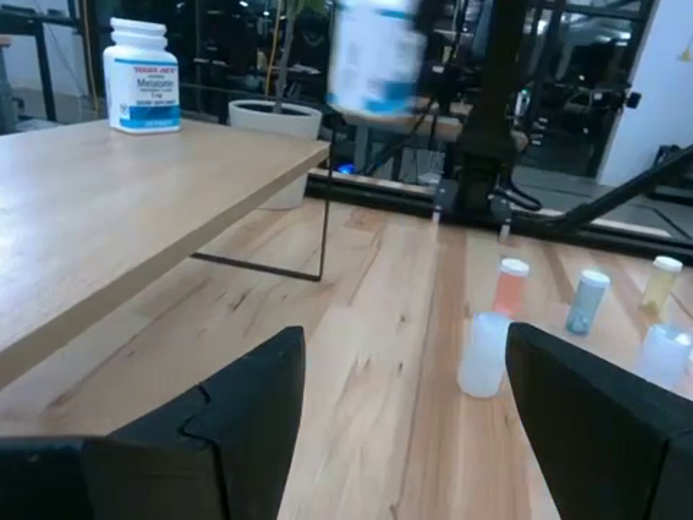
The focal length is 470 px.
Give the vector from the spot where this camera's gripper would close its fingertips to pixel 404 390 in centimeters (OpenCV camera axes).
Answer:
(3.1, 8.0, 24.7)

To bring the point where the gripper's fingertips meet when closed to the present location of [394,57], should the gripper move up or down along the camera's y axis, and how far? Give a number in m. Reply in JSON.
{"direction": "up", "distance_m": 0.133}

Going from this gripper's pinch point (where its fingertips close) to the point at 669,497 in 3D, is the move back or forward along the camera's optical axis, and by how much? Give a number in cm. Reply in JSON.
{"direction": "back", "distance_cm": 5.3}

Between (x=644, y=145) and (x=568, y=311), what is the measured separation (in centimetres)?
400.7

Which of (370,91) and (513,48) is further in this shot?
(513,48)

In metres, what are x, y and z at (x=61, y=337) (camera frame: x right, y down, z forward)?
(-0.088, 0.024, 0.146)

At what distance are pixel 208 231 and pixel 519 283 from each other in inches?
12.59

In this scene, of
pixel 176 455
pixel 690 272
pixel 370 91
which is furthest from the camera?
pixel 690 272

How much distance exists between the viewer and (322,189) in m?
0.766

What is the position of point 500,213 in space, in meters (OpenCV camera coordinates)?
(0.239, -0.073, 0.720)

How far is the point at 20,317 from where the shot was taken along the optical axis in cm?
14.1

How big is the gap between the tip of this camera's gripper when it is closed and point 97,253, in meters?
0.135

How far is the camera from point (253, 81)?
3.570 metres

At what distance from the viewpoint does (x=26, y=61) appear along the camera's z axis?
327.1 centimetres

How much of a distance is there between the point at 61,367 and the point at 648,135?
440.4 centimetres

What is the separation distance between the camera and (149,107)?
38.3 cm

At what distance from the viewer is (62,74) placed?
11.330 ft

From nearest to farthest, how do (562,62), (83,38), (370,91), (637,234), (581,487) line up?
(581,487) < (370,91) < (637,234) < (83,38) < (562,62)

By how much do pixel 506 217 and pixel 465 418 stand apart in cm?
44.8

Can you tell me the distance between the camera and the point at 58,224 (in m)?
0.205

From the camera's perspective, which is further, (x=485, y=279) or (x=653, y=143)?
(x=653, y=143)

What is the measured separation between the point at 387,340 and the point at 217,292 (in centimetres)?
17.3

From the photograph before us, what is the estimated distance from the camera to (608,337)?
461 mm

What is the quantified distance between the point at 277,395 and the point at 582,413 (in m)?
0.051

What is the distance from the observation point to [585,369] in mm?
78

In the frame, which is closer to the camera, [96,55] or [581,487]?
[581,487]

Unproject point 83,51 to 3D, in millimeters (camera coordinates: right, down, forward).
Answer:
(-1898, -1505, 3430)
